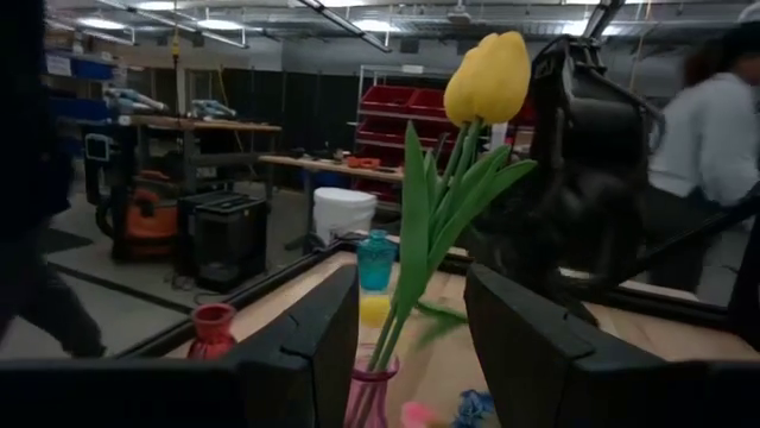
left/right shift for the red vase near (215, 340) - 14.8cm left
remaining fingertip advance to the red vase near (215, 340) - 16.3cm
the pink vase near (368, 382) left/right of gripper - left
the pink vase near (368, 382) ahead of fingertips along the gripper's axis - 7.0cm
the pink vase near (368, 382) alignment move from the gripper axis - 1.8cm left, then 10.1cm down
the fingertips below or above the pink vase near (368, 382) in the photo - above
